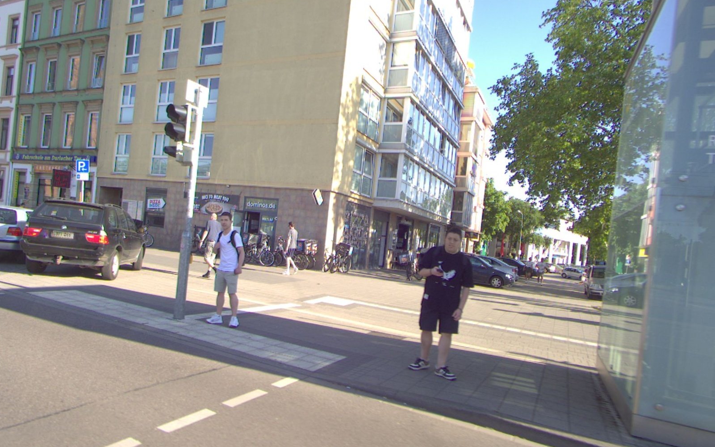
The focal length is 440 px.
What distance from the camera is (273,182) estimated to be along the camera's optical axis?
1961 cm

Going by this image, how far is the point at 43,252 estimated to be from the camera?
30.0 feet

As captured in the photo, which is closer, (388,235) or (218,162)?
(218,162)

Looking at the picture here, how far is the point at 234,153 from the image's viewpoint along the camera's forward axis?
2067 centimetres

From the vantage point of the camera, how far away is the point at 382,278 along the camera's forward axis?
18590 mm

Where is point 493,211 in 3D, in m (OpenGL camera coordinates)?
(17.26, 1.45, -57.16)

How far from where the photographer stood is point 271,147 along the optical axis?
64.9 feet

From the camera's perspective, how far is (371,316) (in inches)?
380

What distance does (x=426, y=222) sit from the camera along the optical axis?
31566mm

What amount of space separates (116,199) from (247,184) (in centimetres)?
1084

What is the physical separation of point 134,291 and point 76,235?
179 cm

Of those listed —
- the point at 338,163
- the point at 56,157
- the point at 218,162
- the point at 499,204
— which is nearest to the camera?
the point at 338,163

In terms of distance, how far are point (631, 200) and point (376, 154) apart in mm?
17693

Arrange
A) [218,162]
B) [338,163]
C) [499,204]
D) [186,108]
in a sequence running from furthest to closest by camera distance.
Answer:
[499,204], [218,162], [338,163], [186,108]

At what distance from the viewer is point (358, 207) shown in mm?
21325

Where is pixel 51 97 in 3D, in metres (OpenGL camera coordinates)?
(-19.35, 7.64, -27.36)

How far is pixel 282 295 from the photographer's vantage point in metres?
11.2

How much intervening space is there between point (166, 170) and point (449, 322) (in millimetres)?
20739

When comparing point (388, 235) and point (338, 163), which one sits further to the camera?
point (388, 235)

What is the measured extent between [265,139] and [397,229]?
1011cm

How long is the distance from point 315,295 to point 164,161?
601 inches

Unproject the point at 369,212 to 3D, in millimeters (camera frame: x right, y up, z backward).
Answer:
(568, 534, -22457)

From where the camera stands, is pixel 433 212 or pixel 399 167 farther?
pixel 433 212
